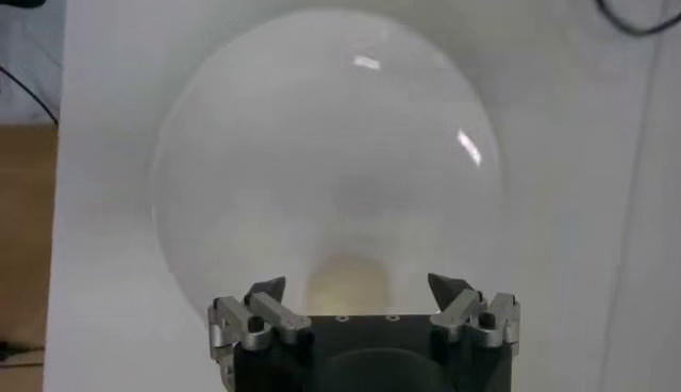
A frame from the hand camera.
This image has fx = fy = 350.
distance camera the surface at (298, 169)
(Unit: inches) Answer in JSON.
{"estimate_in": 12.5}
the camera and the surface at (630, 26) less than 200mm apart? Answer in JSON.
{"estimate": false}
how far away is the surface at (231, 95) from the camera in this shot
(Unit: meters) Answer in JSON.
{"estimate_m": 0.290}
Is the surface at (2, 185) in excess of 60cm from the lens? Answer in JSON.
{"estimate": true}
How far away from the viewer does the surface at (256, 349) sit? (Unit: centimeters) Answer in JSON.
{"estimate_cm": 14.4}
